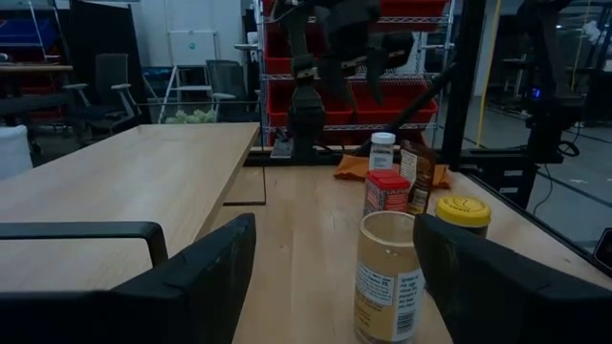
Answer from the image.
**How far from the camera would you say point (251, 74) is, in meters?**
3.547 meters

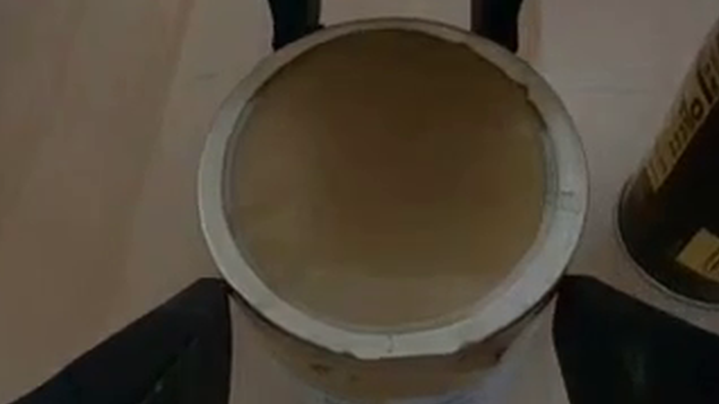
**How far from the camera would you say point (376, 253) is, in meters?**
0.106 meters

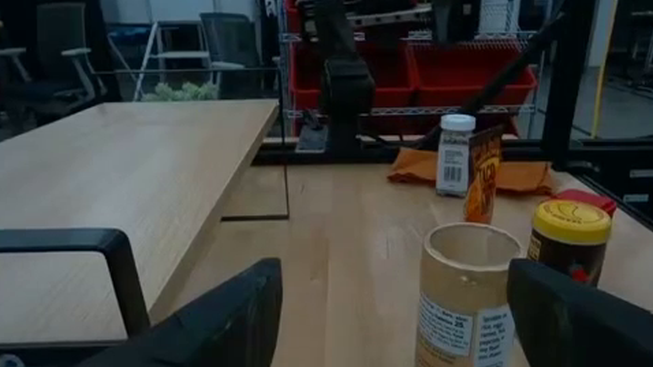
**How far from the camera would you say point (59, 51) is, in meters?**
3.546 meters

